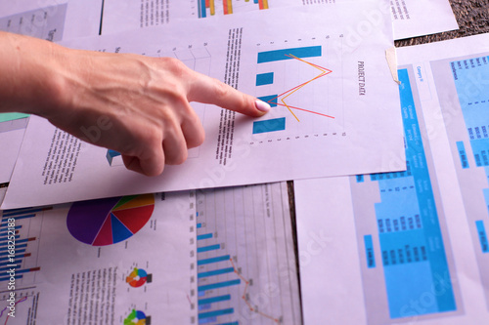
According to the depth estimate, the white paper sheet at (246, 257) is 0.388 m from the camera.
